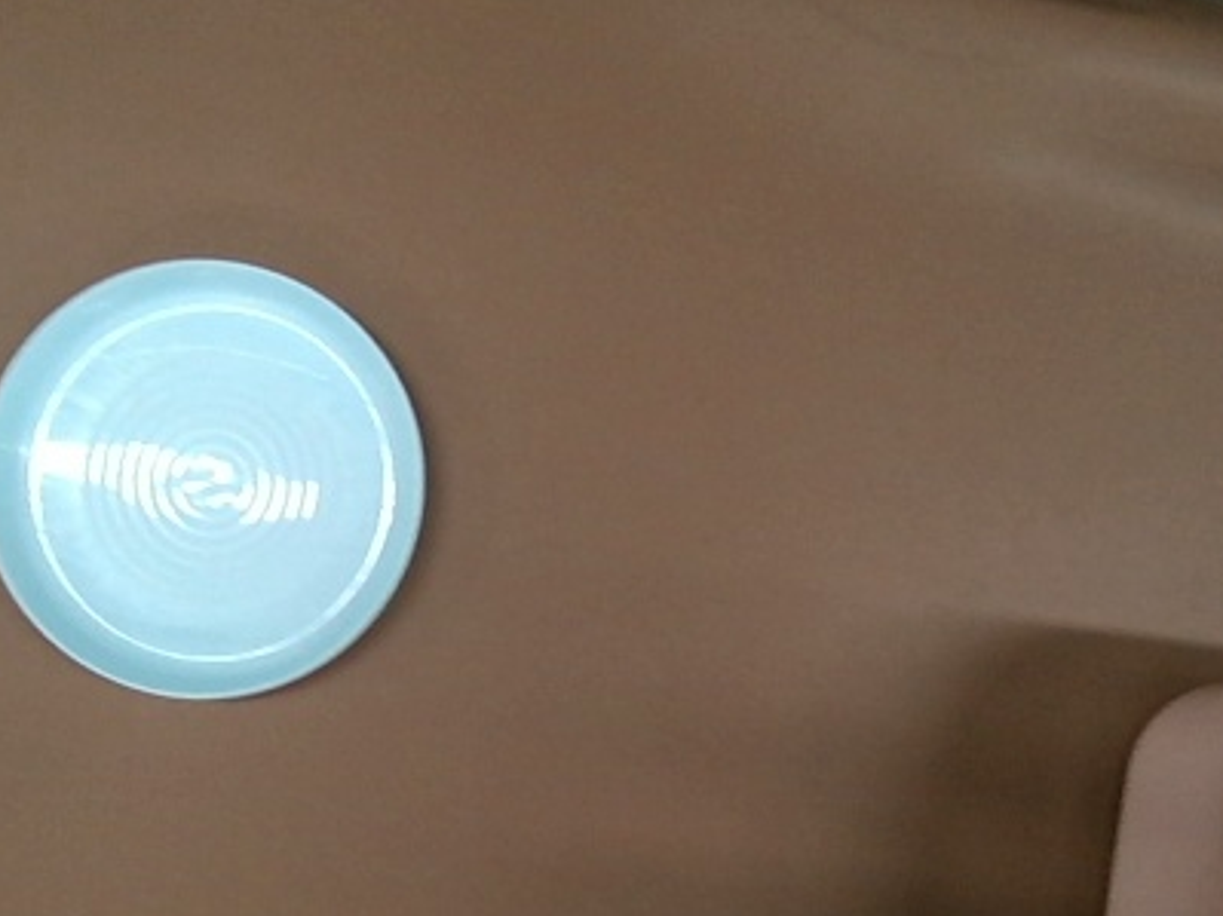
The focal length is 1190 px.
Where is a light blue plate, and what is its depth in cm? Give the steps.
Position in the image: (203, 448)
Edge pixels: (202, 261), (202, 696)
Size in the image = 696 - 261 = 435 px
True size ≈ 18.5 cm
Distance = focal length · true size / size in the image = 1190 · 18.5 / 435 = 50.6 cm
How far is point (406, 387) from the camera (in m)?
0.52
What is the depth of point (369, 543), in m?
0.51
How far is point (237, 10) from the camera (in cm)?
51.9
